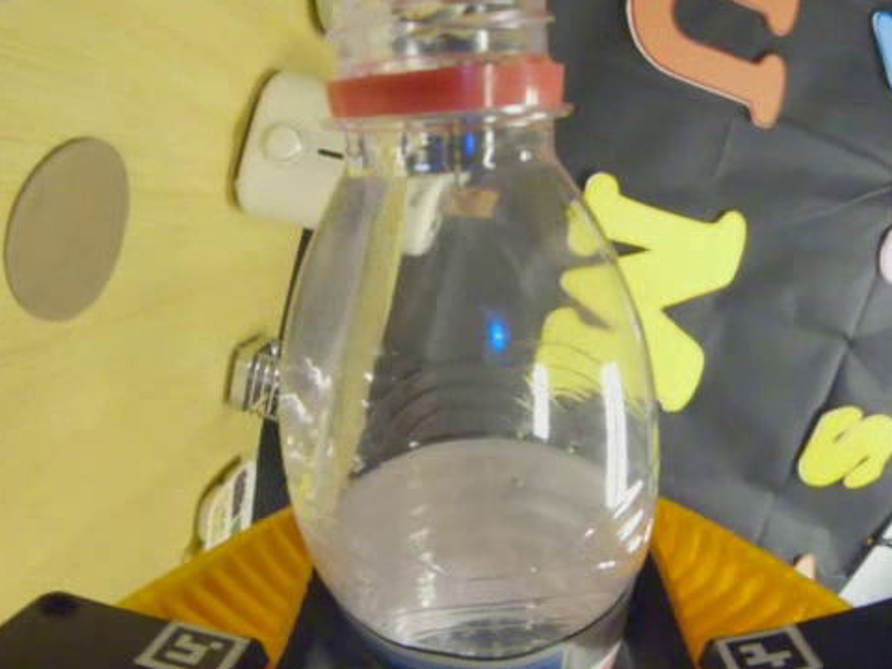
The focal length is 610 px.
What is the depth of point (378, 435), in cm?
8.3
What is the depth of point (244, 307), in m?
0.603
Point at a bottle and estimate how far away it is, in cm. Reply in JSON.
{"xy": [461, 372], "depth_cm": 8.1}
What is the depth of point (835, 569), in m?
1.029
